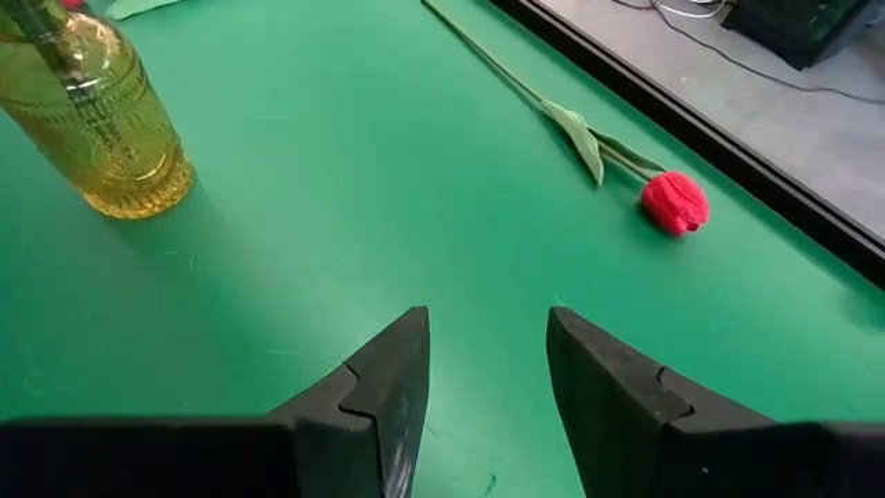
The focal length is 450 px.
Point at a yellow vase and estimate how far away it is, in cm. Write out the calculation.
Pixel: (104, 118)
Endpoints: (37, 148), (139, 57)
Span in the image = √((139 − 37)² + (148 − 57)²) = 137 px
Actual span ≈ 6.9 cm
Depth = focal length × actual span / span in the image = 450 × 6.9 / 137 = 22.7 cm
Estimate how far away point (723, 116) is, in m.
1.886
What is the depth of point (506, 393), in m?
0.247
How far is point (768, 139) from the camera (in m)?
1.831
